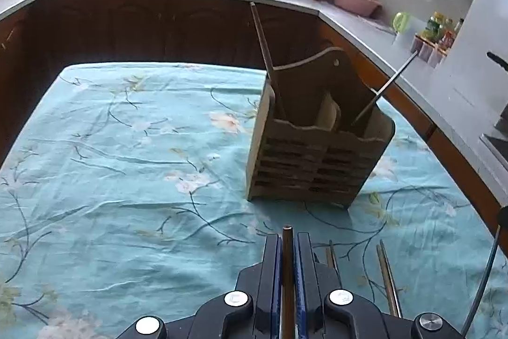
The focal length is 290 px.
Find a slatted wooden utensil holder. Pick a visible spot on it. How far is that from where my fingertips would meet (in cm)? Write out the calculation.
Where the fingertips would meet: at (286, 244), depth ≈ 13.1 cm
Slatted wooden utensil holder: at (301, 157), depth ≈ 31.5 cm
Ahead = object depth - fingertip depth = 31.5 - 13.1 = 18.4 cm
Right of the fingertips ≈ 1.7 cm
Down from the fingertips ≈ -4.7 cm
Distance = sqrt(ahead^2 + right^2 + down^2) = sqrt(18.4^2 + 1.7^2 + (-4.7)^2) = 19.1 cm
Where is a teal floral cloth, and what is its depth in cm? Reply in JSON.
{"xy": [117, 212], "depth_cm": 27.7}
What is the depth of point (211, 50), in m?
1.285
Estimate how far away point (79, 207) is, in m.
0.262
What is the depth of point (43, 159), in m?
0.285
